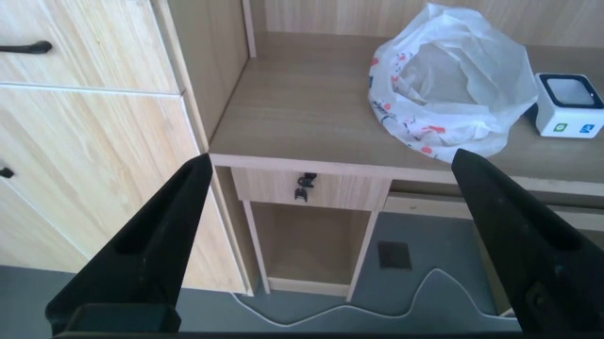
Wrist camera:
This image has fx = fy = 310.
Operator: Edge to edge, how wide is the bag? Reply in plain English.
Robot: That'd be about 26.3 centimetres.
Operator: The bag — depth? Reply in plain English.
Robot: Depth: 64.2 centimetres.
